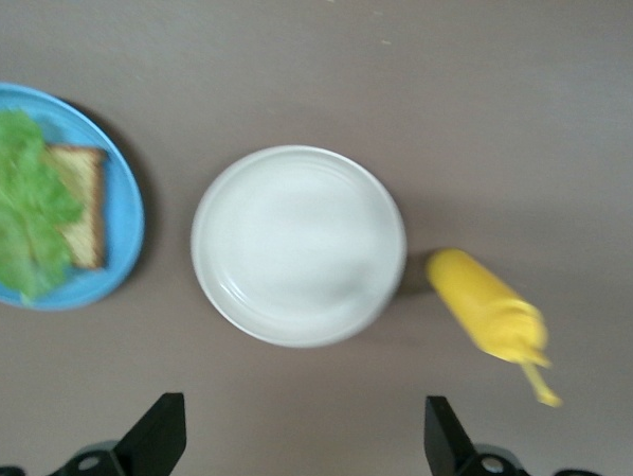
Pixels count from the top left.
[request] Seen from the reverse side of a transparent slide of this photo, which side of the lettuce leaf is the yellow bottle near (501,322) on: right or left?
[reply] left
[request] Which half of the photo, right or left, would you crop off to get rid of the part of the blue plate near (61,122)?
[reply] left
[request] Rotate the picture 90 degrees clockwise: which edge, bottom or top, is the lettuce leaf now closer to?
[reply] top
